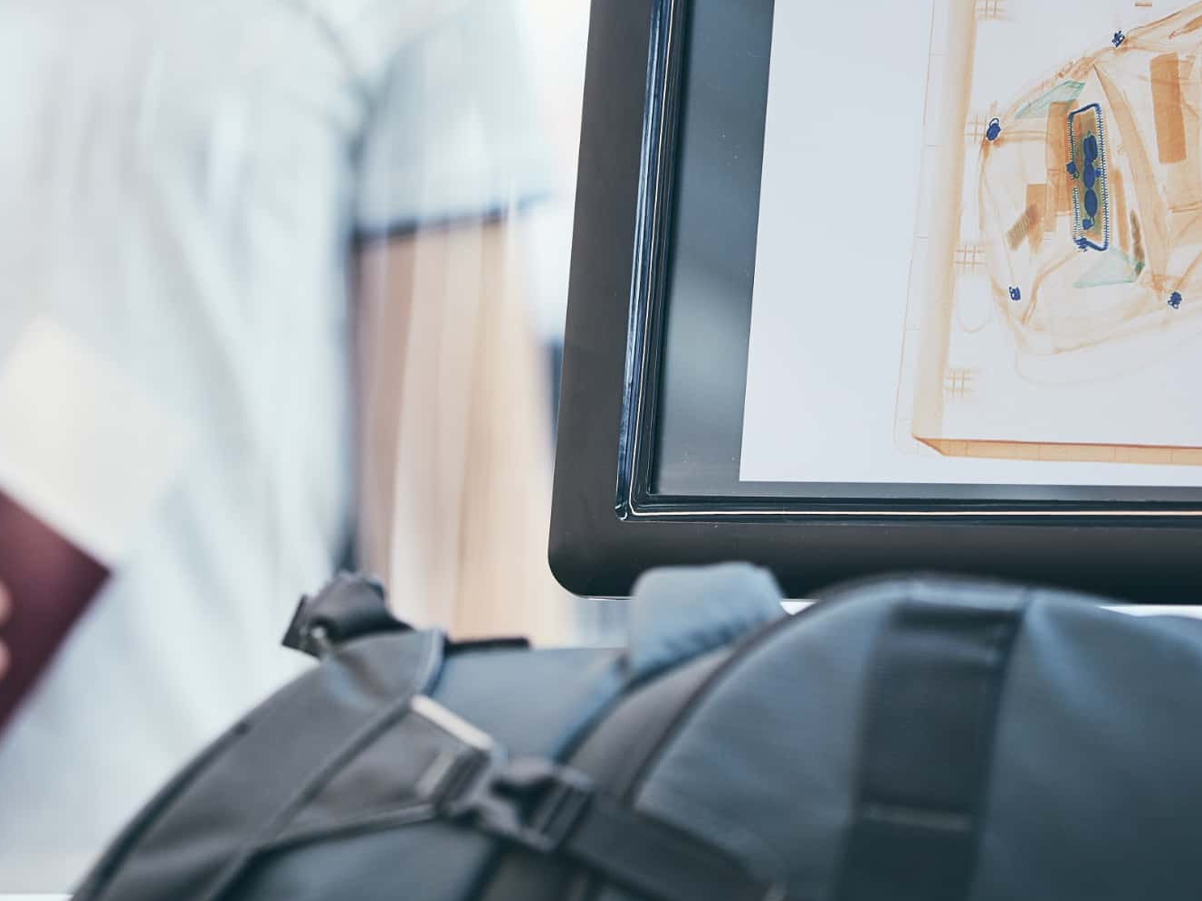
| more distant: the black strap webbing at column 603, row 835 or point column 622, row 94 | point column 622, row 94 |
| more distant: point column 629, row 210 or point column 916, row 735 | point column 629, row 210 |
| depth reading for the backpack buckle at column 516, row 799 | 0.61 m |
| depth of the gray backpack at column 804, row 768 | 0.59 m |
| point column 374, row 753 depth from viewpoint | 0.65 m |
| dist the black strap webbing at column 603, row 835 to the backpack buckle at column 516, row 799 | 0.03 m |
| the gray backpack at column 804, row 768 ↔ point column 374, row 753 distance | 0.16 m |
